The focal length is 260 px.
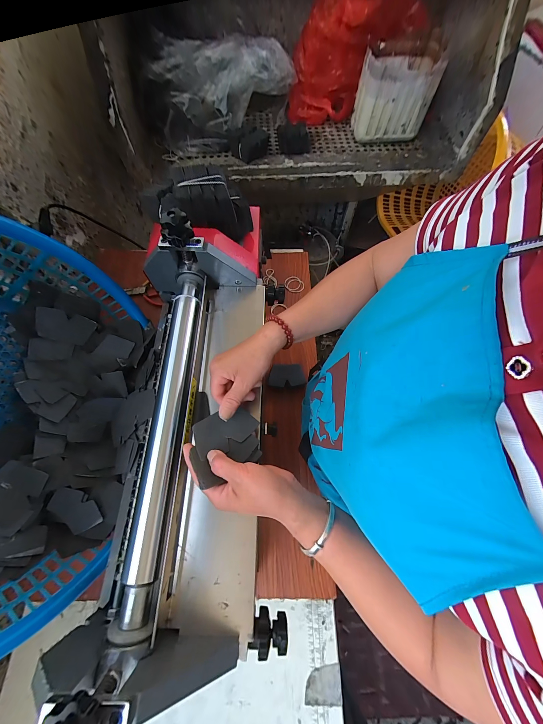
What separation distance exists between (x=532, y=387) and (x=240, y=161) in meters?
0.944

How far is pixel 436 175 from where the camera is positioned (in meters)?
0.769

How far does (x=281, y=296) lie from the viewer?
20.08 inches

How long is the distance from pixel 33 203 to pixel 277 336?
0.676 meters

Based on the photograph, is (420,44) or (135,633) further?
(420,44)

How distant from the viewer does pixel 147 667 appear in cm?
25.1

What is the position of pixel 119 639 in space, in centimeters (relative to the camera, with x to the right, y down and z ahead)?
(-15.4, 28.1, 26.1)

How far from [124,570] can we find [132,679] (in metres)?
0.087

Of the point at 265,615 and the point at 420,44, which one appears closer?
the point at 265,615

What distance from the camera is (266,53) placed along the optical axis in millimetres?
658

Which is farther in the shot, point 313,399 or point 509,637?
point 313,399

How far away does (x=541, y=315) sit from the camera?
0.472 ft

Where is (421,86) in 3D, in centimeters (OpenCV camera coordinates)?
(37.7, -69.2, 64.8)

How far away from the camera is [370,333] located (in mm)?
233

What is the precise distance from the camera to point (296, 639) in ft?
1.446

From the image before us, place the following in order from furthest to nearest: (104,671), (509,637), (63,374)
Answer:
1. (63,374)
2. (104,671)
3. (509,637)

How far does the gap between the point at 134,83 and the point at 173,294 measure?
73.6 cm

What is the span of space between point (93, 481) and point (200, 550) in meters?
0.235

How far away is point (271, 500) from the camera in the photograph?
0.893ft

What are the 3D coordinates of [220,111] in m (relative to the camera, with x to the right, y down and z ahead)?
(-0.149, -0.735, 0.758)

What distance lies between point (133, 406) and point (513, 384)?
0.488 meters

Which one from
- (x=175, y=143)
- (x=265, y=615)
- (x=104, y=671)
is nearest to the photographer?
(x=104, y=671)

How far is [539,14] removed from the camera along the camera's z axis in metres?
1.160
